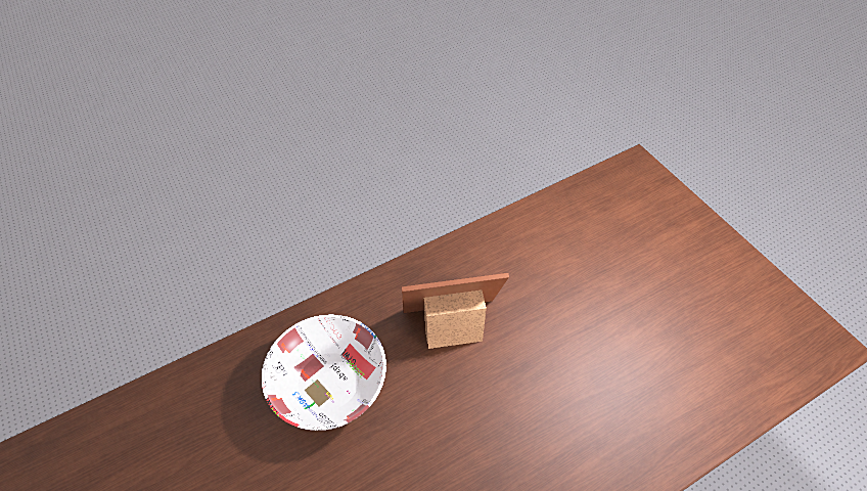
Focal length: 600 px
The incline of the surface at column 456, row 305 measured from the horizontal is 0 degrees.
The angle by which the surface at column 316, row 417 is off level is 39 degrees.
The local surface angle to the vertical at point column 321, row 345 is 54 degrees.
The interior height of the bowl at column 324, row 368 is 1.6 inches.
